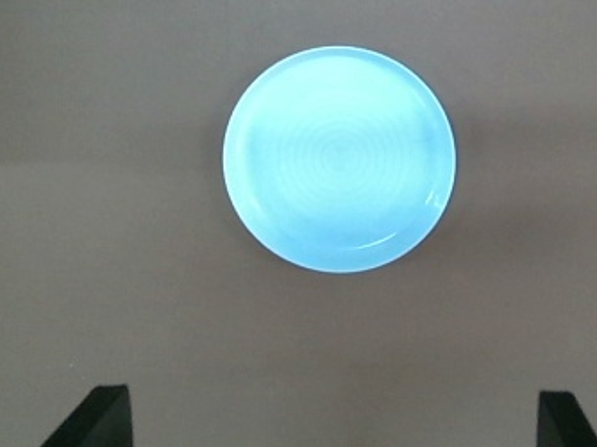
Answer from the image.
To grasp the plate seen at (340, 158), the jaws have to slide left.
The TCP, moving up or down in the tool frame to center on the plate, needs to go 0.011 m up.
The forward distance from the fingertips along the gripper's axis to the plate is 0.407 m.
